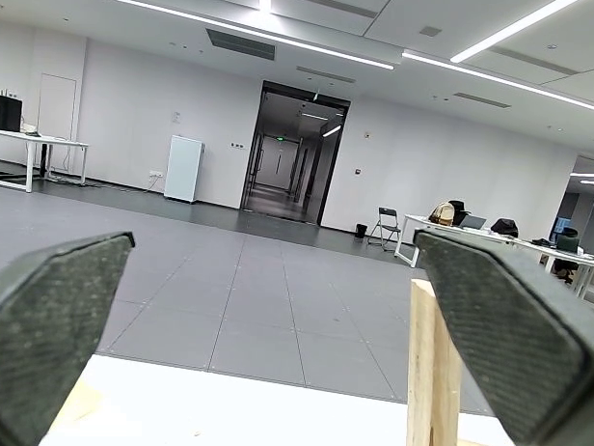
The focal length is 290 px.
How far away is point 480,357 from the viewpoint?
75 millimetres

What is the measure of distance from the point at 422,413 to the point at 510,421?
25.4cm

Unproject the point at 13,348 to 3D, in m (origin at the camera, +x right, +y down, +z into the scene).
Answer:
(-0.062, 0.027, 0.061)

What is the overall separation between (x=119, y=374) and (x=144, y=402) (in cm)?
5.8

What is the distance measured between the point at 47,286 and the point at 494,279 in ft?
0.346

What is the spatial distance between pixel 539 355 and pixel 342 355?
176.6cm

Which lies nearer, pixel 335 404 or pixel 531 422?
pixel 531 422

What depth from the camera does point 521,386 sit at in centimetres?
6.6

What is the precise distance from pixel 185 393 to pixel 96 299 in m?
0.344

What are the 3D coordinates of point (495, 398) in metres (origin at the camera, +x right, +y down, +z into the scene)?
(0.050, 0.044, 0.073)

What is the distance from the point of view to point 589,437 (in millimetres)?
54

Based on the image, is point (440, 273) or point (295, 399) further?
point (295, 399)

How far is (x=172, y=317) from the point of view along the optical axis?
1.627 m

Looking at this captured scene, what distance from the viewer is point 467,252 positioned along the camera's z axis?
0.252ft

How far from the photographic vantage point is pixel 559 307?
0.061 meters

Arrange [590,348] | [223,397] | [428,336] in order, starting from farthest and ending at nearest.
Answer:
[223,397], [428,336], [590,348]

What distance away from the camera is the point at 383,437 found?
0.360 m

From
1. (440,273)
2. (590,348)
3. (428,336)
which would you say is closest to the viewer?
(590,348)

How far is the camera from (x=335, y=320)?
2.073 meters

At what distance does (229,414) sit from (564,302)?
1.240 feet

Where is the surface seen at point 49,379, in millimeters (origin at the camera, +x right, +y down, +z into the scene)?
(-61, 39, 70)

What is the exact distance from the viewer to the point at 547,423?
0.061 meters

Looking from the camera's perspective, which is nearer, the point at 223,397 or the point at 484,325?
the point at 484,325
